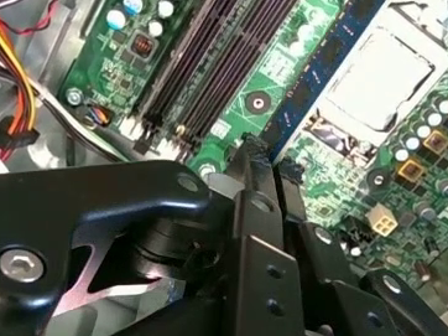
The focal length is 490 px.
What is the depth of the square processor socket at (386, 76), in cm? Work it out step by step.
Physical span ≈ 5.4 cm
Edges: (347, 131), (424, 26)
Span in the image = √((424 − 347)² + (131 − 26)²) = 130 px
Distance from the camera = focal length × physical span ÷ span in the image = 490 × 5.4 ÷ 130 = 20.4 cm
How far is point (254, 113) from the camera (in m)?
0.231
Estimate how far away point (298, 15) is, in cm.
20.7
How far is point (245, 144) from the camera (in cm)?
16.5
